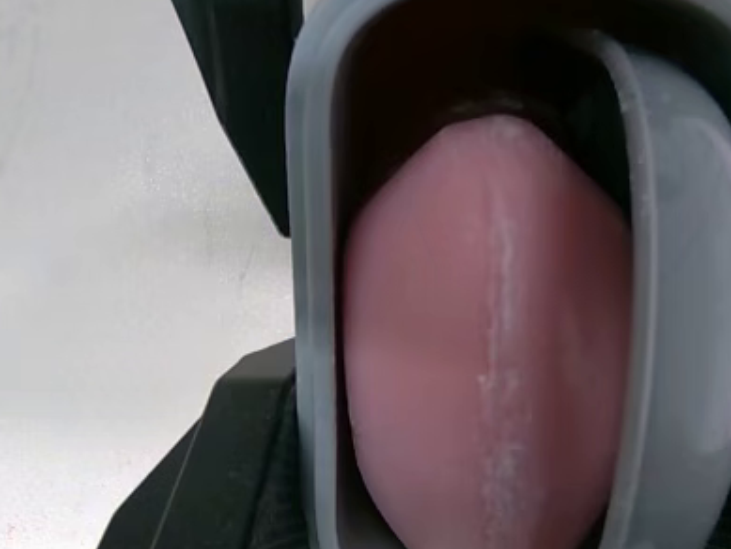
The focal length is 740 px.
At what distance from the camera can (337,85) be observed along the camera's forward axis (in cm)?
6.4

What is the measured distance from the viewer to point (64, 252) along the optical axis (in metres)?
0.14

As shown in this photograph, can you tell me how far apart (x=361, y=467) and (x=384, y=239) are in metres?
0.02

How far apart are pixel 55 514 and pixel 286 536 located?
0.323ft

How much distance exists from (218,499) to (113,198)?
92 mm

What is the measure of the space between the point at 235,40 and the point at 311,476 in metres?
0.04

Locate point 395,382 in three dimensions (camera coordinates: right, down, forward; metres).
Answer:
(0.003, 0.009, 0.061)

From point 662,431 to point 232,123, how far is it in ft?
0.16

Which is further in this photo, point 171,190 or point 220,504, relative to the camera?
point 171,190

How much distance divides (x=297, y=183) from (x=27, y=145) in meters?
0.10

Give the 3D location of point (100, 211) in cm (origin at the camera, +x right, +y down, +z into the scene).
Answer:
(-4.9, -1.2, 14.0)

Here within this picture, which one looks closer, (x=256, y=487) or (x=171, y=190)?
(x=256, y=487)

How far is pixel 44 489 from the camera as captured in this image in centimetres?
14.4

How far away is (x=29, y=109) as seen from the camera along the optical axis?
0.14m

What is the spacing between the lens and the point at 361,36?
65 mm

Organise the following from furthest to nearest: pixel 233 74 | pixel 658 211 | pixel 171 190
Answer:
1. pixel 171 190
2. pixel 233 74
3. pixel 658 211

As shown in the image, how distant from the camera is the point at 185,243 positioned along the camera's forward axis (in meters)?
0.14

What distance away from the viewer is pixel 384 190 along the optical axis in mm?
66

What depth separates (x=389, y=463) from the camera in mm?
63

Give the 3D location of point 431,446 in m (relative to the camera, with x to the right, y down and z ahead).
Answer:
(0.005, 0.014, 0.060)

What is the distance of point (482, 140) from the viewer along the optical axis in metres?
0.06

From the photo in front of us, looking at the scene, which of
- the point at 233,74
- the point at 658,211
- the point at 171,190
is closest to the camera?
the point at 658,211

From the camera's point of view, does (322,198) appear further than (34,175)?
No
